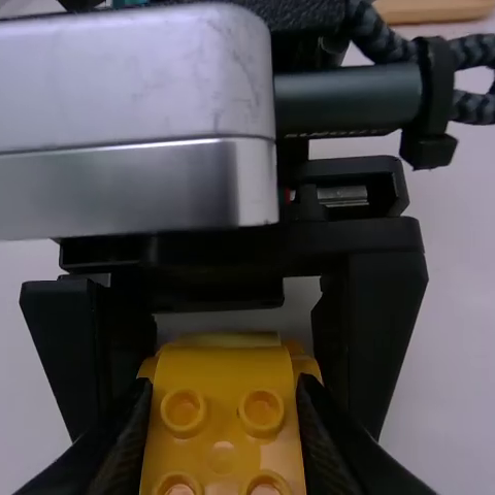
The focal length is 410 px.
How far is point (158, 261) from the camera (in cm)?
10.1
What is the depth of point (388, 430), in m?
0.134
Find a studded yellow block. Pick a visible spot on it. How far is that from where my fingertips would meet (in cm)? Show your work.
Where the fingertips would meet: at (225, 400), depth ~ 9.5 cm
Studded yellow block: at (223, 428), depth ~ 8.5 cm
Forward = object depth - fingertip depth = 8.5 - 9.5 = -1.0 cm
Right of the fingertips ~ -0.1 cm
Down from the fingertips ~ 0.2 cm
Straight-line distance = sqrt(forward**2 + right**2 + down**2) = sqrt((-1.0)**2 + (-0.1)**2 + 0.2**2) = 1.0 cm
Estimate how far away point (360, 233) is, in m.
0.095
